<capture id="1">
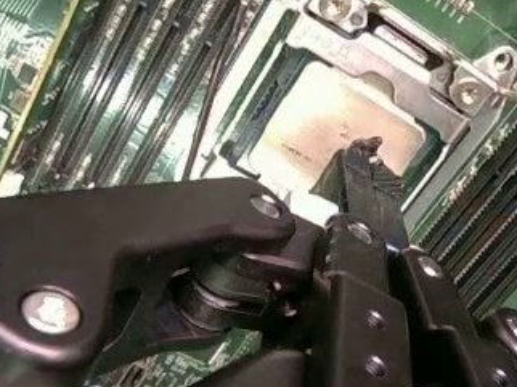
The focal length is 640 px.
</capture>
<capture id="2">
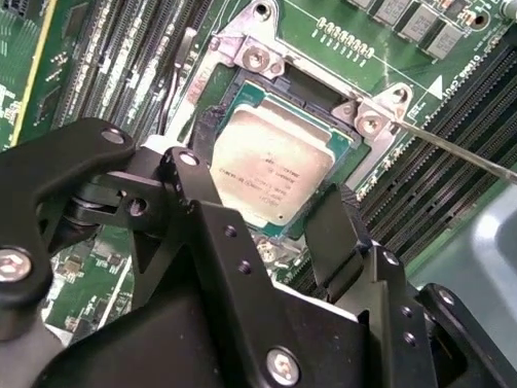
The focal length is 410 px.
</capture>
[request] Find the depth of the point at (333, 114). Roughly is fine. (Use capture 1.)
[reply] 185 mm
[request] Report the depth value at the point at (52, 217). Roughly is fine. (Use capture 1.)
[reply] 87 mm
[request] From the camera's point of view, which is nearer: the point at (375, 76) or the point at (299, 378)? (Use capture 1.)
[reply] The point at (299, 378)
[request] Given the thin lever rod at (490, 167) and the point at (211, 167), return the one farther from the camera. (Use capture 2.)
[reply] The point at (211, 167)
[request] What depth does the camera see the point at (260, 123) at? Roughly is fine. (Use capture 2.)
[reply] 142 mm
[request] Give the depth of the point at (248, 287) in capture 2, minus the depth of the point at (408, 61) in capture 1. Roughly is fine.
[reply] -102 mm
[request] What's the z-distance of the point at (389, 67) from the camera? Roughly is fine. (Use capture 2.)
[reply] 139 mm
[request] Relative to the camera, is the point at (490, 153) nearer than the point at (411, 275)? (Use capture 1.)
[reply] Nope
